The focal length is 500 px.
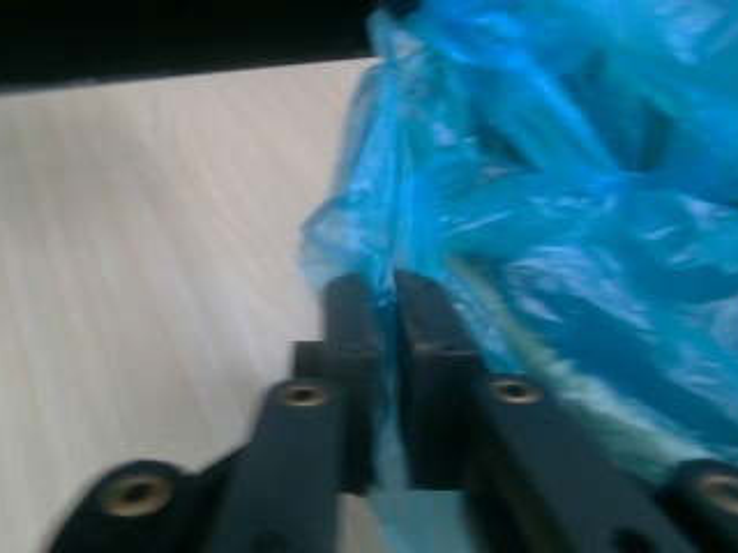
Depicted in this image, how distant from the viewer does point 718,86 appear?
0.21 meters

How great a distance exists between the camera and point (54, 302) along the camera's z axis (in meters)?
0.31

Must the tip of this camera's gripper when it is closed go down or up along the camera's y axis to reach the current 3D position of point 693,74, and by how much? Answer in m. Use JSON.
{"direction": "up", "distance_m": 0.089}

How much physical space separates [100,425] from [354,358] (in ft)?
0.84

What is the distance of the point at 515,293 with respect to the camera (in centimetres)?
19.5

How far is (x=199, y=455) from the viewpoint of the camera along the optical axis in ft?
0.91

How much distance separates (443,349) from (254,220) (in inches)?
13.34

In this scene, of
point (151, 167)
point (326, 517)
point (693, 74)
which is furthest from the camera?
point (151, 167)

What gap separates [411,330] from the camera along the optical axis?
0.08 metres

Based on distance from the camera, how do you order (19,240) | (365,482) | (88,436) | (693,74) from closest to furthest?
1. (365,482)
2. (693,74)
3. (88,436)
4. (19,240)

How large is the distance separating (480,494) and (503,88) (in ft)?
0.59

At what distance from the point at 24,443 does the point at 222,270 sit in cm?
16.1

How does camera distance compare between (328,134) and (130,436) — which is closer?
(130,436)

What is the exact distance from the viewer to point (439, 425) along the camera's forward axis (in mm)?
80

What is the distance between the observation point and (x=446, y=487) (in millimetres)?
82

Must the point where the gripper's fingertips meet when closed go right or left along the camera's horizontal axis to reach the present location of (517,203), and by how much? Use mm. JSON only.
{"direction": "right", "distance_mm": 58}

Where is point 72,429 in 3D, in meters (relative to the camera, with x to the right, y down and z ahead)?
(-0.166, 0.086, 0.268)

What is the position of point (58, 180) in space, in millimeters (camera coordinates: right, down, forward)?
(-243, -75, 374)

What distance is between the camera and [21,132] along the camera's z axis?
0.40m

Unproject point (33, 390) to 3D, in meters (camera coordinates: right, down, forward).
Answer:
(-0.195, 0.066, 0.275)

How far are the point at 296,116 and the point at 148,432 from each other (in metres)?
0.34

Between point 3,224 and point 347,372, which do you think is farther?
point 3,224

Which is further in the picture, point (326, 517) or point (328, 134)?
point (328, 134)

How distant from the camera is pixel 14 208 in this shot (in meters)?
0.35

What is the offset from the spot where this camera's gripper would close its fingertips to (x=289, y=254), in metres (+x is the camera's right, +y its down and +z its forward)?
(-0.062, -0.023, 0.269)

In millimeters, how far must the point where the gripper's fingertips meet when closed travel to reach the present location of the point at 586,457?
60

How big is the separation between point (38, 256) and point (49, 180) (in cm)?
7.7
